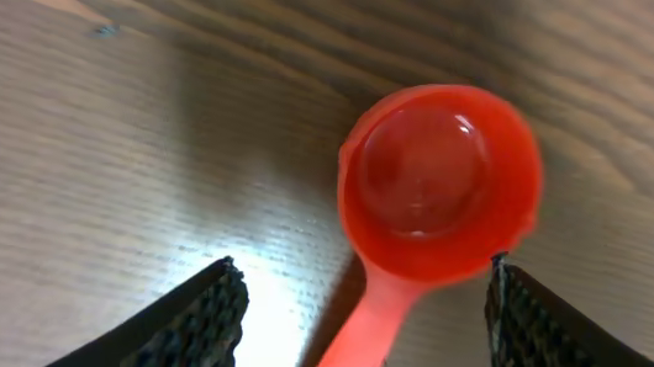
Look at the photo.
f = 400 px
Relative to where the hand is now, is the scoop left or right?
A) right
B) left
Answer: A)
After going 2.7cm forward, am I still short of the scoop?
A) Yes
B) No
Answer: A)
